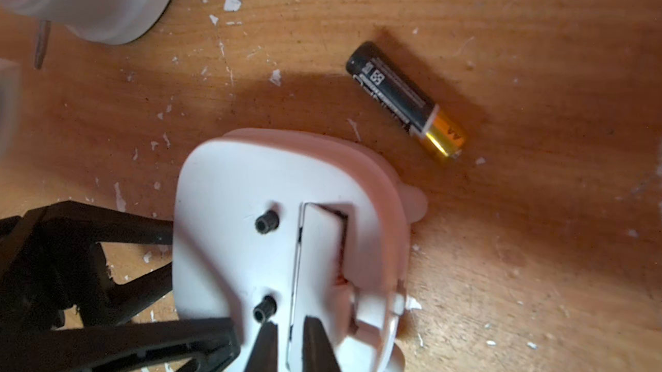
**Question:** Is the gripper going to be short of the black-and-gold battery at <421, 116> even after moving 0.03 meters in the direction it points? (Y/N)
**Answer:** Y.

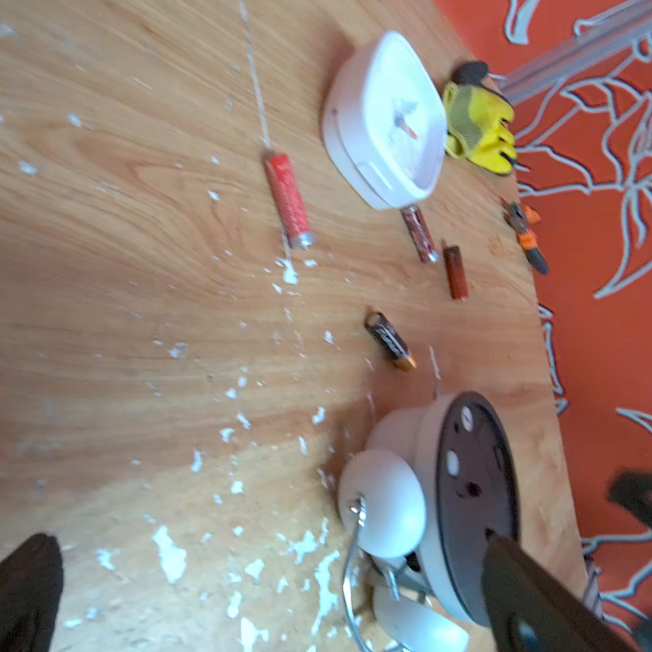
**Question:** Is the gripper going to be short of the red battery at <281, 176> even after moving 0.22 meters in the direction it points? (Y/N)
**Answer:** N.

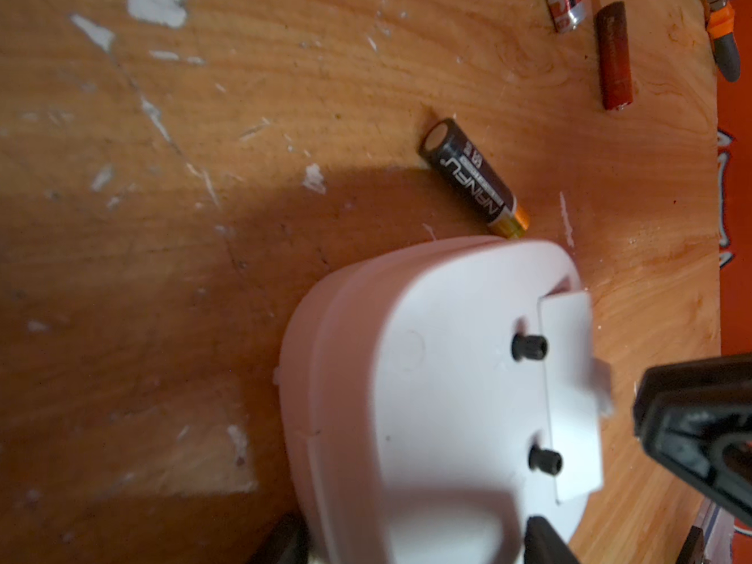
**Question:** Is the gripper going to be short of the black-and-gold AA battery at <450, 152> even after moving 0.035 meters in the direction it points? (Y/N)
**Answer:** Y.

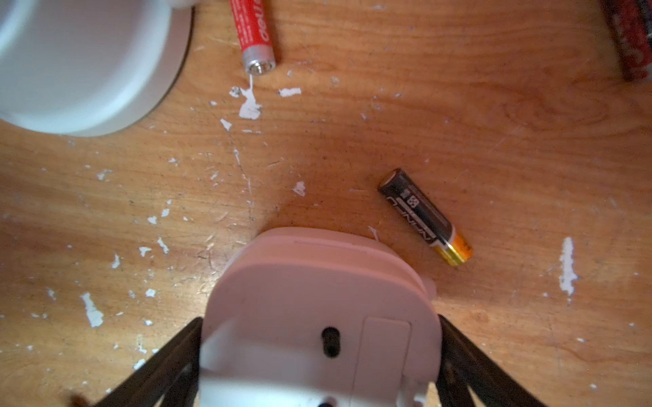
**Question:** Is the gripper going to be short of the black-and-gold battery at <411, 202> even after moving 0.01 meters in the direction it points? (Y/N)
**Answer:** Y.

